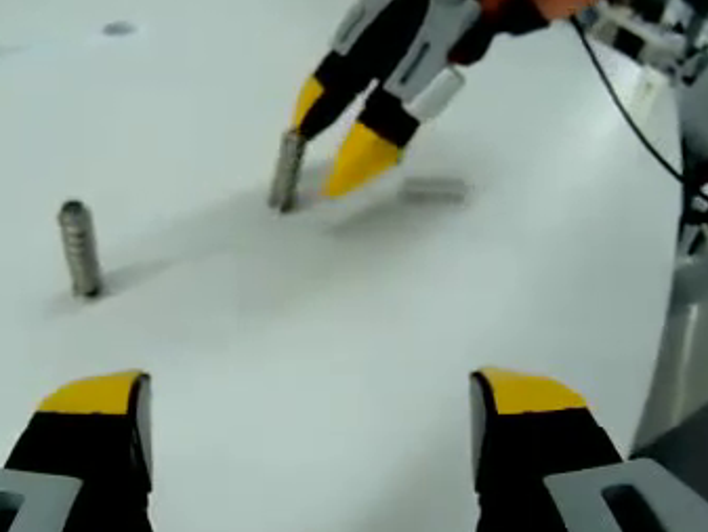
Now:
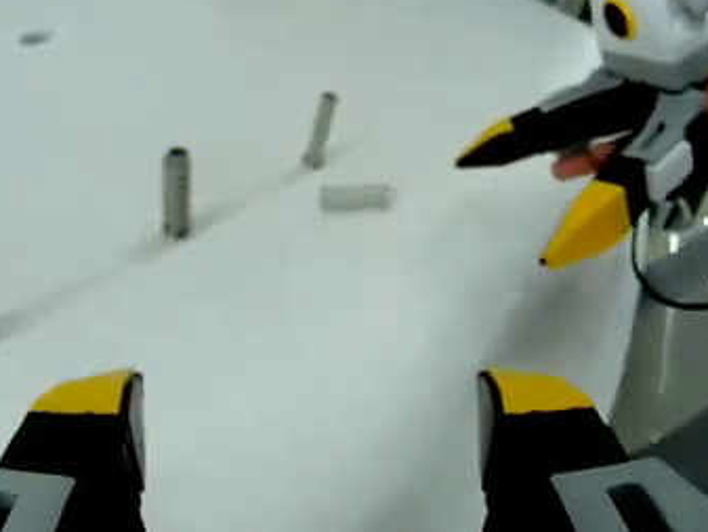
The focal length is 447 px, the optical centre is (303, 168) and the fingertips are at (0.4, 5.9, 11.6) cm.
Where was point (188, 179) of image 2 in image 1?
[296, 158]
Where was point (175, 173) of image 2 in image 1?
[289, 151]
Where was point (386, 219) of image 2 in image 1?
[461, 213]
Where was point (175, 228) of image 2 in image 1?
[281, 202]
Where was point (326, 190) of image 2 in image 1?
[409, 180]
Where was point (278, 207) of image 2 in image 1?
[368, 192]
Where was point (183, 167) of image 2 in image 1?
[300, 146]
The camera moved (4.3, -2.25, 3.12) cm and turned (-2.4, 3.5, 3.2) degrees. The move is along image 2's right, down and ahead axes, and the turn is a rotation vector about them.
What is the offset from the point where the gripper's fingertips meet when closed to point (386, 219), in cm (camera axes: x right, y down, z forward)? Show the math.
Match in image 1: (461, 213)
Lens distortion: too large to triangulate
Depth by eye ≈ 30.1 cm
Right of the camera = (x - centre x) · depth / focal length = (386 - 303) · 30.1 / 447 = 5.6 cm
Down from the camera = (y - centre y) · depth / focal length = (219 - 168) · 30.1 / 447 = 3.4 cm
From the fingertips = (right, down, depth) - fingertips = (5.6, 3.4, 30.1) - (0.4, 5.9, 11.6) = (5.2, -2.5, 18.5) cm
Is that point where the fingertips would close? no
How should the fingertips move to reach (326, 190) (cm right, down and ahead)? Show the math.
Match in image 1: (409, 180)
Lens distortion: small
Without the rotation = (409, 180) rotated by (2.4, -3.5, -3.2) degrees = (381, 156)
Disparity in x = 381 - 326 = 55 px
Pixels from centre = 381 - 303 = 78 px
Depth = (focal length · move right - pixels from centre · move ahead) / disparity = (447 · 4.3 - 78 · 3.12) / 55 = (1922.1 - 243.36) / 55 = 1678.74 / 55 = 30.5 cm
Right of the camera = (x - centre x) · depth / focal length = (326 - 303) · 30.5 / 447 = 1.6 cm
Down from the camera = (y - centre y) · depth / focal length = (190 - 168) · 30.5 / 447 = 1.5 cm
From the fingertips = (right, down, depth) - fingertips = (1.6, 1.5, 30.5) - (0.4, 5.9, 11.6) = (1.2, -4.4, 18.9) cm
Is that point where the fingertips would close? no
